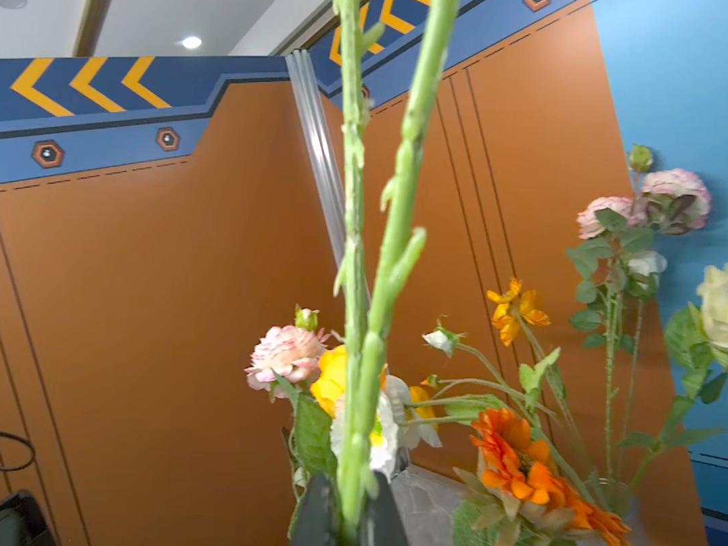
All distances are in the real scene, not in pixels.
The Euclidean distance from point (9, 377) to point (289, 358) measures 55.2 cm.
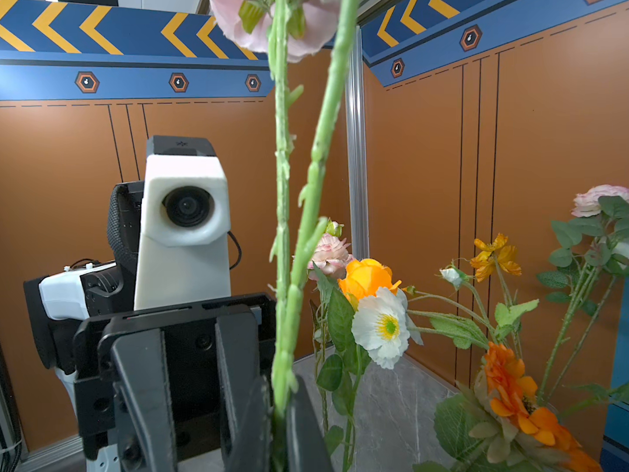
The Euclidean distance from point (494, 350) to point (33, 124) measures 85.2 cm.
